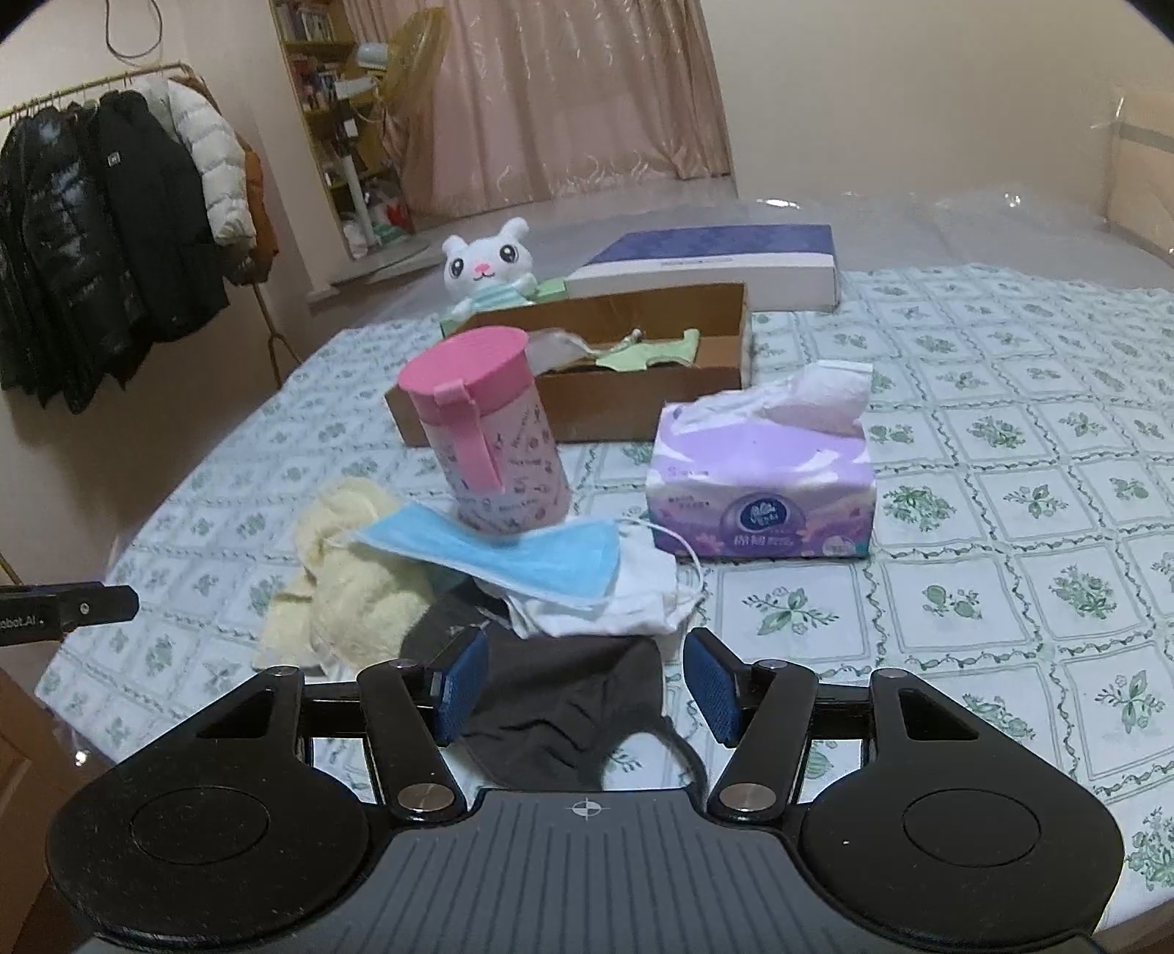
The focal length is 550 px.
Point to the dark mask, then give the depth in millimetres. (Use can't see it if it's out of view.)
(564, 704), 249 millimetres
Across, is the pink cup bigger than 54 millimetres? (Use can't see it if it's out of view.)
Yes
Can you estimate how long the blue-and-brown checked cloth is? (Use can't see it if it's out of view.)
can't see it
